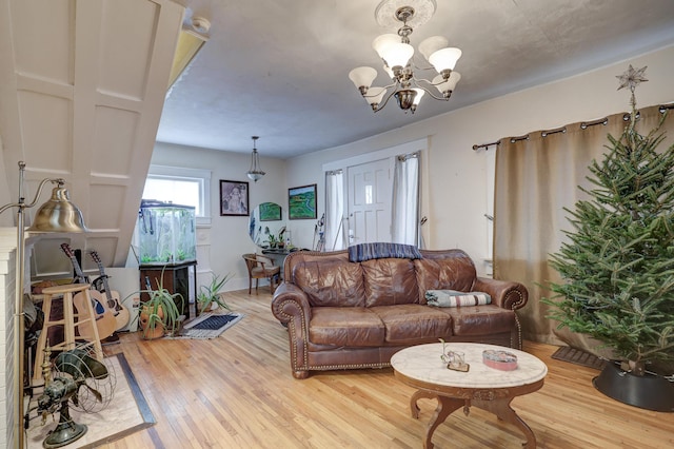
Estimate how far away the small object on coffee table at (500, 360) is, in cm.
168.8
